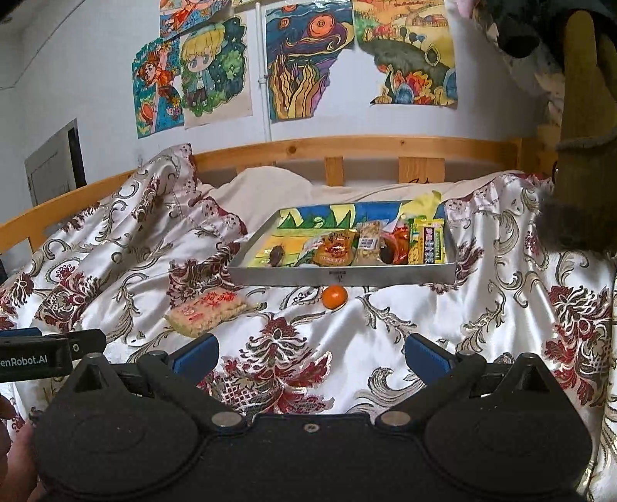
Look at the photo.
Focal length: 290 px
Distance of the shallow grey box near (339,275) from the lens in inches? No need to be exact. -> Its depth is about 16 inches.
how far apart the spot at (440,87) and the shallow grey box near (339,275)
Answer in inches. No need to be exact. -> It's about 24 inches.
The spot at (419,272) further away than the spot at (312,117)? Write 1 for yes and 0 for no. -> 0
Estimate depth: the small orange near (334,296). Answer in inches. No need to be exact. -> 15 inches, roughly.
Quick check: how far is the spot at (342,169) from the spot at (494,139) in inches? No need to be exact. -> It comes to 17 inches.
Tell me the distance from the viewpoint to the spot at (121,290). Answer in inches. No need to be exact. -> Its depth is about 15 inches.
